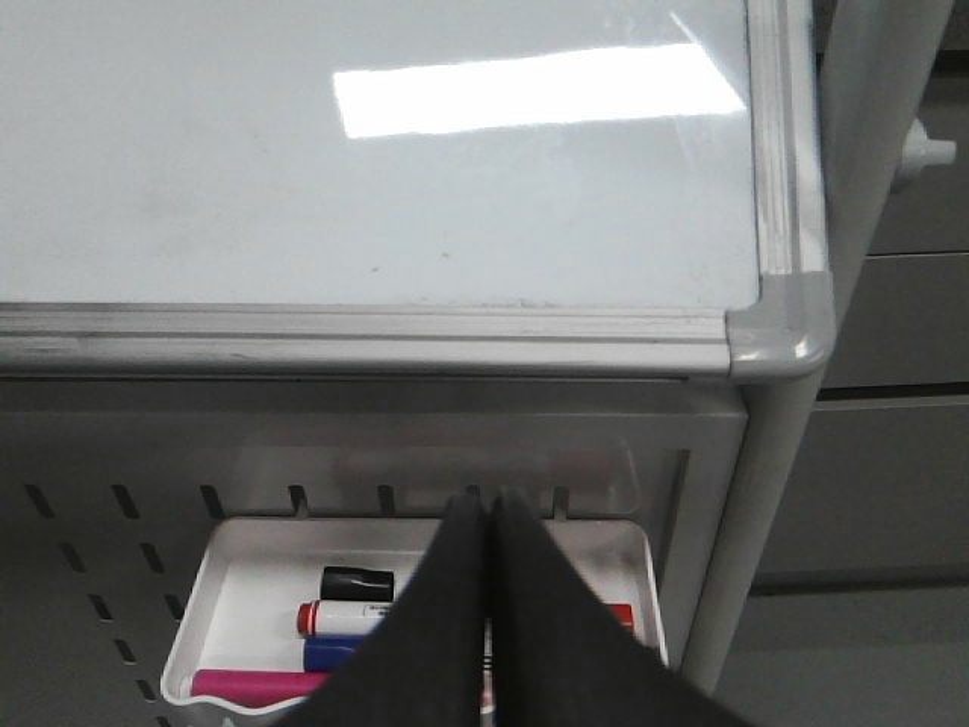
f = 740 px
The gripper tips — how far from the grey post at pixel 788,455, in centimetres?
I estimate 21.3 cm.
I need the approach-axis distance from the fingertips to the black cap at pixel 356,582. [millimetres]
182 mm in the pointing direction.
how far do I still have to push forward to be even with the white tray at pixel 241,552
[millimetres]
That'd be 194 mm.
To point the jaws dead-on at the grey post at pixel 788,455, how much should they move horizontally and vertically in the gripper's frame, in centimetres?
The in-plane displacement from the gripper axis to the grey post at pixel 788,455 amounts to 11.9 cm right and 7.2 cm down.
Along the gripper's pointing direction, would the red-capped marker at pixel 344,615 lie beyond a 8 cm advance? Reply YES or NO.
YES
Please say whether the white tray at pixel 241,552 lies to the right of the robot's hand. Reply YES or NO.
NO
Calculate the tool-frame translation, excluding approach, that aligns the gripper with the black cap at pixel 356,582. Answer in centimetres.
To center the black cap at pixel 356,582 on the tool axis, the gripper moves 5.9 cm left and 14.8 cm down.
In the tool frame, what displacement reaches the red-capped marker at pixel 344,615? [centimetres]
The gripper should go 6.2 cm left, 15.2 cm down and 16.6 cm forward.
